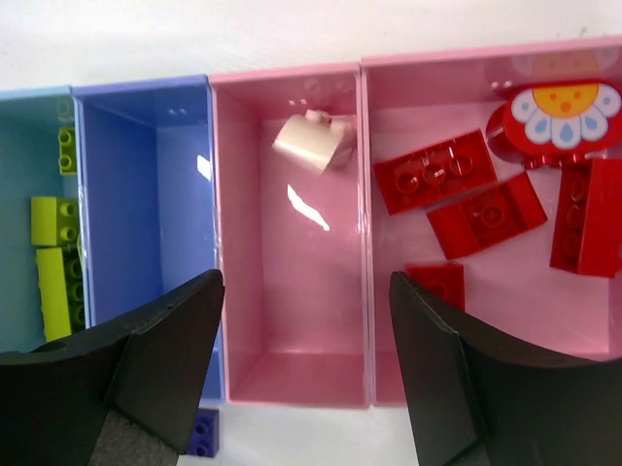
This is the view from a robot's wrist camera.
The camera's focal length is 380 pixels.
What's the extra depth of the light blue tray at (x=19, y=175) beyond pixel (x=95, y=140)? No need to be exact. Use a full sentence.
The depth gap between pixel (x=95, y=140) and the farther light blue tray at (x=19, y=175) is 3 centimetres.

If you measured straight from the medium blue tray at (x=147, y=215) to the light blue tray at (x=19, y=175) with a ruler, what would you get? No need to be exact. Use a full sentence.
The distance of the medium blue tray at (x=147, y=215) from the light blue tray at (x=19, y=175) is about 8 centimetres.

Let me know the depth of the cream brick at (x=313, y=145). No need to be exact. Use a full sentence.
Seen from the camera, the cream brick at (x=313, y=145) lies at a depth of 20 centimetres.

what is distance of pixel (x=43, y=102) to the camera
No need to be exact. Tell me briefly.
The photo places pixel (x=43, y=102) at a depth of 21 centimetres.

